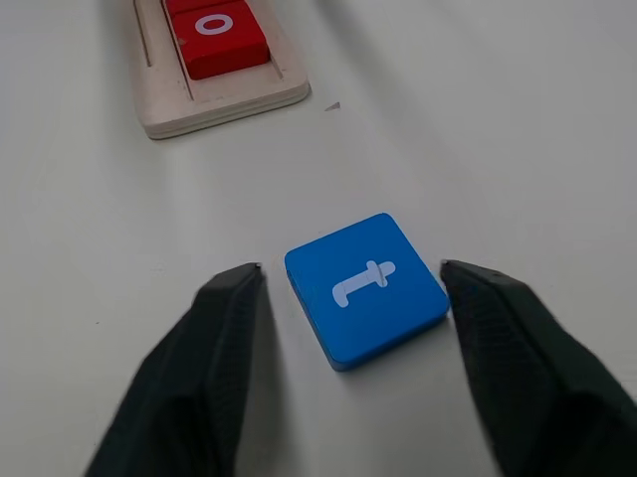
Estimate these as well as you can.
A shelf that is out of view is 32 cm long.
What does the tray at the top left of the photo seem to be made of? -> Light wood
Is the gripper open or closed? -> The gripper is open.
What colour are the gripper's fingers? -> Black
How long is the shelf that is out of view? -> The shelf is 32 cm long.
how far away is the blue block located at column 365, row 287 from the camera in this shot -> 9.9 centimeters.
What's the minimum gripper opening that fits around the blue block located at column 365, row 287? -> 3.3 centimeters.
